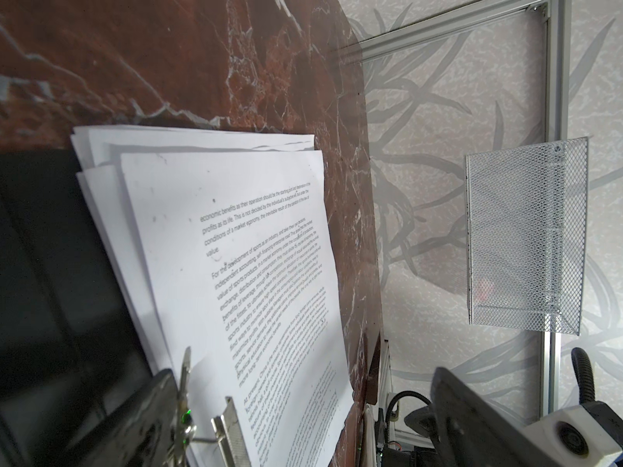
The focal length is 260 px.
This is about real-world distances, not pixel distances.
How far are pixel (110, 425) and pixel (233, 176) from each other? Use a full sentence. The actual distance between pixel (110, 425) and pixel (233, 176) is close to 11.7 centimeters.
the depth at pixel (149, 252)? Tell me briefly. The camera sees pixel (149, 252) at a depth of 10.0 centimeters.
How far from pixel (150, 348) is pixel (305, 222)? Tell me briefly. The Euclidean distance from pixel (305, 222) to pixel (150, 348) measures 16.1 centimeters.
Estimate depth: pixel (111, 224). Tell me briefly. The scene depth at pixel (111, 224) is 8.8 centimeters.
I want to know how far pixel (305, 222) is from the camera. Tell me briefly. From the lens, pixel (305, 222) is about 24.4 centimeters away.
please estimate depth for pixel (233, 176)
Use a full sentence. The estimated depth of pixel (233, 176) from the camera is 15.3 centimeters.
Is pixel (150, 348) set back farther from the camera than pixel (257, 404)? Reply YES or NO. NO
